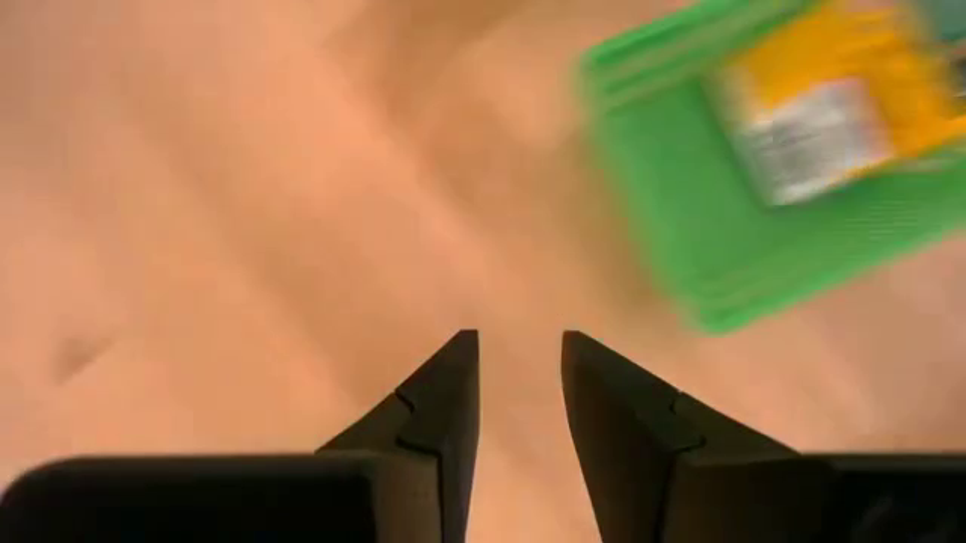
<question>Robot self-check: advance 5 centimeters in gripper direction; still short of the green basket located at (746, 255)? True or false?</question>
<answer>true</answer>
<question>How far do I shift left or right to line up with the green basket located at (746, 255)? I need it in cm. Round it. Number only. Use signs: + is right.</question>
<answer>+11</answer>
